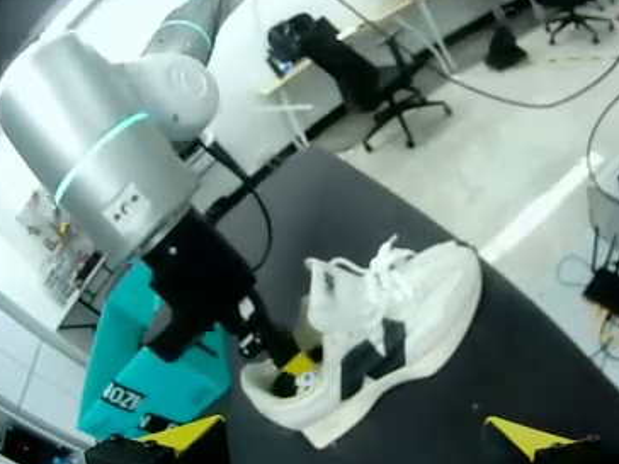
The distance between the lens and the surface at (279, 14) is 2.80 meters.
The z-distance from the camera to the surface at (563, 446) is 0.06 meters.
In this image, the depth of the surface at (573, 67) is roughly 1.80 meters.
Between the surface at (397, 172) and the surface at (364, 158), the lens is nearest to the surface at (397, 172).
